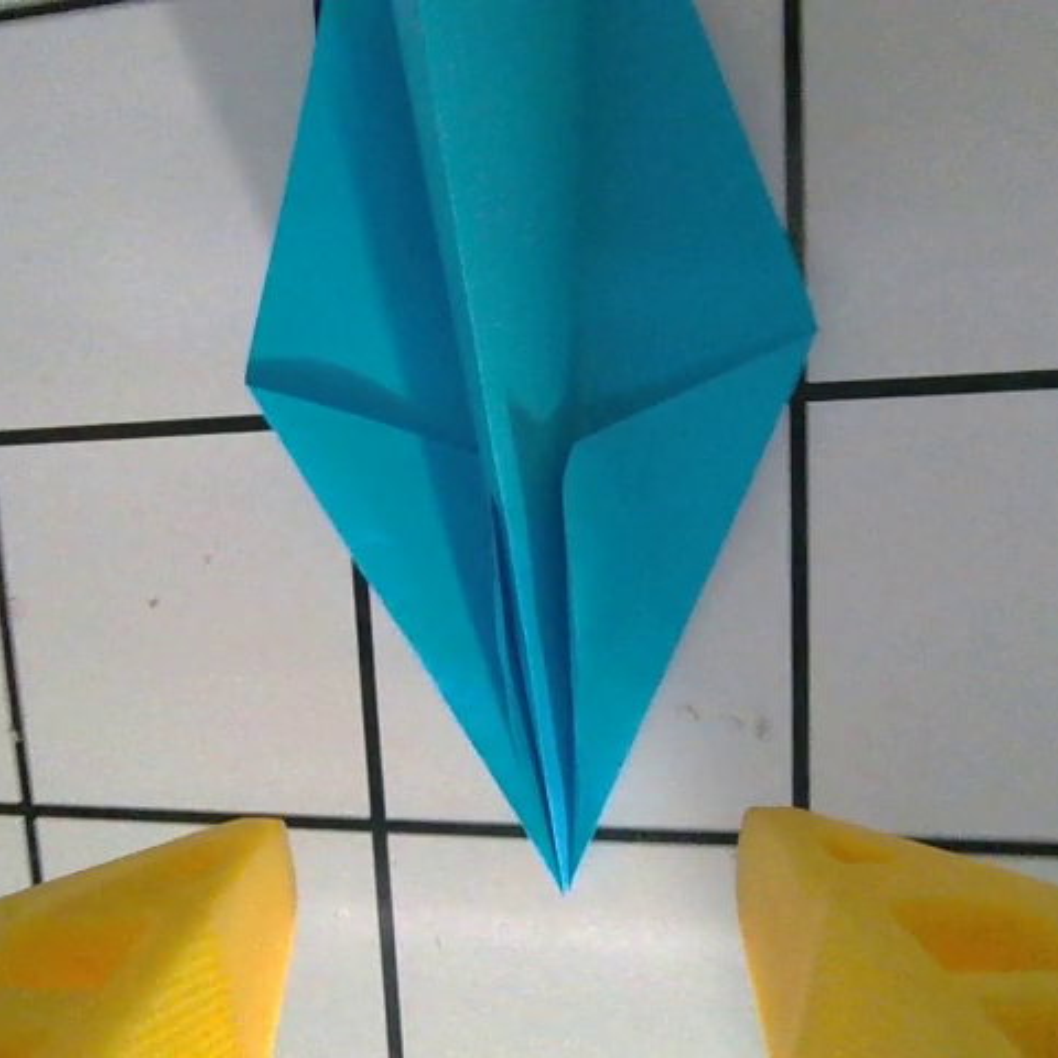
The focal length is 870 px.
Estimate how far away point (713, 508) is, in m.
0.179
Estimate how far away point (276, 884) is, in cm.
8.9
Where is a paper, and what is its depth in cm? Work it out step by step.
Position in the image: (538, 329)
Edges: (251, 363), (753, 469)
Apparent size = √((753 - 251)² + (469 - 363)²) = 513 px
Physical size ≈ 10.3 cm
Depth = focal length × physical size / apparent size = 870 × 10.3 / 513 = 17.5 cm
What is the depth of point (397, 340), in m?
0.181
